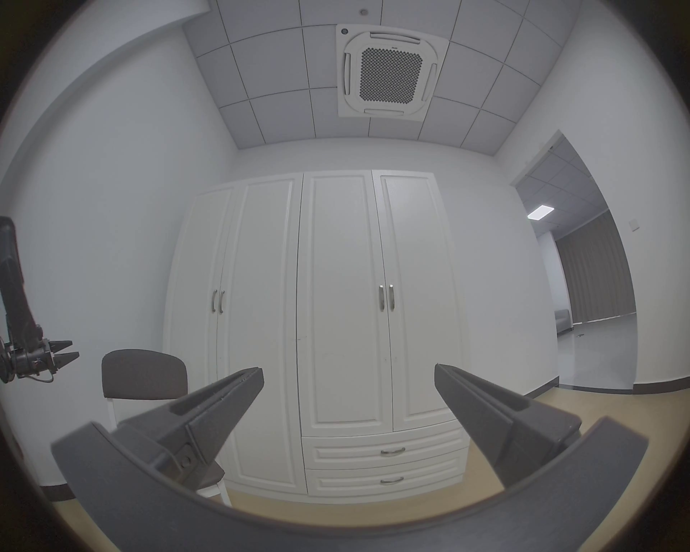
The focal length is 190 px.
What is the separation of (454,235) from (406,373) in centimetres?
132.5

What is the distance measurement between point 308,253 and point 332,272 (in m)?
0.145

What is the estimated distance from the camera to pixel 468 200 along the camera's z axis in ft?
5.450

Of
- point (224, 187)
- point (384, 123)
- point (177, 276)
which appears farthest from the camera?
point (384, 123)

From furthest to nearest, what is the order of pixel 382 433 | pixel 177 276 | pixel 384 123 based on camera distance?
pixel 384 123 > pixel 177 276 > pixel 382 433

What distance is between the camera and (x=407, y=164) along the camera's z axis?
176.5 centimetres

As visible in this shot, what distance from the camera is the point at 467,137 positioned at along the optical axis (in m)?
1.752

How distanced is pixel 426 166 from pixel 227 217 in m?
1.983

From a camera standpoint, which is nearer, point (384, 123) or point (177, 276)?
point (177, 276)

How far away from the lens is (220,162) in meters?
1.514

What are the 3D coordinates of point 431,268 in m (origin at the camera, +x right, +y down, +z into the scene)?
(0.417, -0.035, 0.849)

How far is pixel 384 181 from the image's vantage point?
0.984m

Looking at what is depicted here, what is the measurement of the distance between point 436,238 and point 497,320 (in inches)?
44.66

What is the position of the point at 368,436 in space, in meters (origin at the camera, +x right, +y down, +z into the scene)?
(0.102, 0.694, 0.648)

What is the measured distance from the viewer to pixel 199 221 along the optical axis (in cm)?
91.6

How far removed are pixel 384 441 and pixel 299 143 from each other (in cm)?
265.1

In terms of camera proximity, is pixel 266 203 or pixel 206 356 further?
pixel 266 203

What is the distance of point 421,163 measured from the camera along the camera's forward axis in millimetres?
1781

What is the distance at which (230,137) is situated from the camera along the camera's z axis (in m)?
1.603

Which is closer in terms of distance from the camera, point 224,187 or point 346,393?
point 346,393

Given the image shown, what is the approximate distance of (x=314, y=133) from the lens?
5.882 feet

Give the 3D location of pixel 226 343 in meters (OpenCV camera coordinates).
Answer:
(-0.545, 0.312, 0.745)

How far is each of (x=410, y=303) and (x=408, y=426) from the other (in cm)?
56.3
